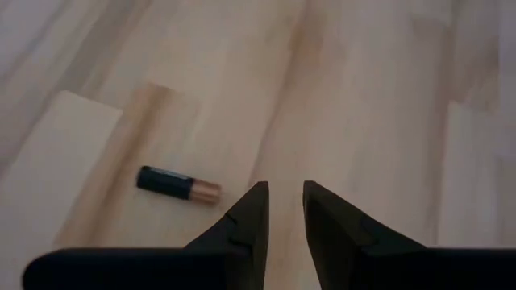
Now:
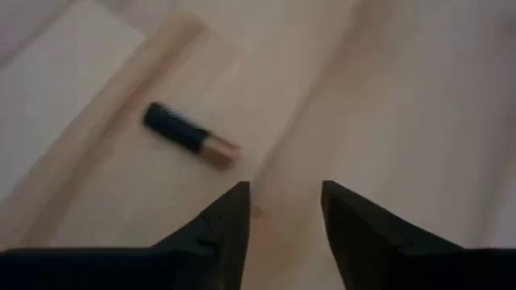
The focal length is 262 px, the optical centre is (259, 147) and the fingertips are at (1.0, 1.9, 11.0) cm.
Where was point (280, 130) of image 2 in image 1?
[250, 165]
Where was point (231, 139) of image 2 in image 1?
[213, 181]
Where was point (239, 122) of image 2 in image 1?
[215, 163]
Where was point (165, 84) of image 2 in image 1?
[148, 147]
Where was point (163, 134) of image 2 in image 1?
[155, 191]
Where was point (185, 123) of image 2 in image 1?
[172, 177]
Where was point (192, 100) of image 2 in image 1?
[173, 156]
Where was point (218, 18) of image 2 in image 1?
[178, 79]
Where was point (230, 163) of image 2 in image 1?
[217, 199]
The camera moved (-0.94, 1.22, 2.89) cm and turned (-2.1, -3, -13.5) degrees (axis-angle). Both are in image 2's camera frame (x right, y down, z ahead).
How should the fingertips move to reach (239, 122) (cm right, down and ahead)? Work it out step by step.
Same point in image 1: (215, 163)
Lens distortion: small
Without the rotation = (215, 163) rotated by (2.1, 3, 13.5) degrees = (228, 144)
Shift in y = 144 - 122 = 22 px
Pixels from centre = 144 - 147 = -3 px
Depth = (focal length × move down - pixels from centre × move ahead) / shift = (262 × 1.22 - (-3) × 2.89) / 22 = (319.64 - (-8.67)) / 22 = 328.31 / 22 = 14.9 cm
Right of the camera = (x - centre x) × depth / focal length = (239 - 259) × 14.9 / 262 = -1.1 cm
Down from the camera = (y - centre y) × depth / focal length = (122 - 147) × 14.9 / 262 = -1.4 cm
From the fingertips = (right, down, depth) - fingertips = (-1.1, -1.4, 14.9) - (1.0, 1.9, 11.0) = (-2.1, -3.3, 3.9) cm
Between the fingers? no
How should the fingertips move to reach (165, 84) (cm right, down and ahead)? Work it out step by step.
Same point in image 1: (148, 147)
Lens distortion: small
Without the rotation = (148, 147) rotated by (2.1, 3, 13.5) degrees = (168, 114)
Shift in y = 114 - 84 = 30 px
Pixels from centre = 114 - 147 = -33 px
Depth = (focal length × move down - pixels from centre × move ahead) / shift = (262 × 1.22 - (-33) × 2.89) / 30 = (319.64 - (-95.37)) / 30 = 415.01 / 30 = 13.8 cm
Right of the camera = (x - centre x) × depth / focal length = (165 - 259) × 13.8 / 262 = -5.0 cm
Down from the camera = (y - centre y) × depth / focal length = (84 - 147) × 13.8 / 262 = -3.3 cm
From the fingertips = (right, down, depth) - fingertips = (-5.0, -3.3, 13.8) - (1.0, 1.9, 11.0) = (-6.0, -5.2, 2.8) cm
Between the fingers? no
